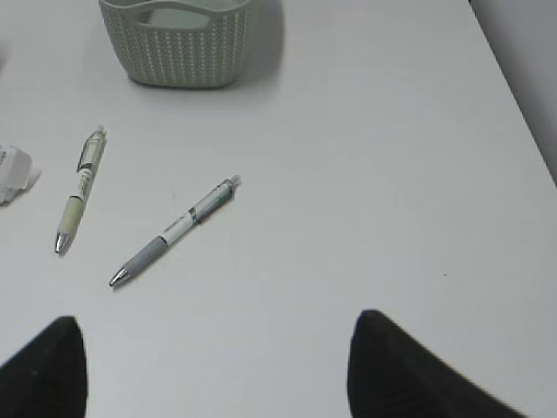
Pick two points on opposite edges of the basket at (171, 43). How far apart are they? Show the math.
Real span ≈ 13.0 cm
Edges: (113, 44), (252, 44)
Span in the image = 252 - 113 = 139 px
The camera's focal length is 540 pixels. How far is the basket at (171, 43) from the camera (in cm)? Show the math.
Distance from the camera = focal length * real span / span in the image = 540 * 13.0 / 139 = 50.5 cm
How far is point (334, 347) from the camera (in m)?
0.361
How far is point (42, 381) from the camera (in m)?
0.093
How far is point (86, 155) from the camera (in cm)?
46.9
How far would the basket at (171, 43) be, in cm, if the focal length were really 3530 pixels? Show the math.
Distance from the camera = focal length * real span / span in the image = 3530 * 13.0 / 139 = 330.1 cm
